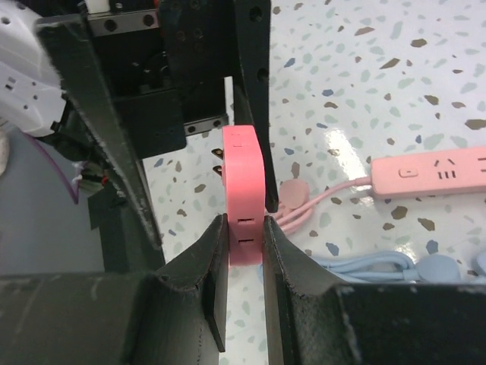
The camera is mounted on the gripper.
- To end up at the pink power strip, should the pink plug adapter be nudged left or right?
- Right
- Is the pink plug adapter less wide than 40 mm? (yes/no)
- Yes
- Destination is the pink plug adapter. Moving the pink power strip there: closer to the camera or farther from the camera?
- Closer
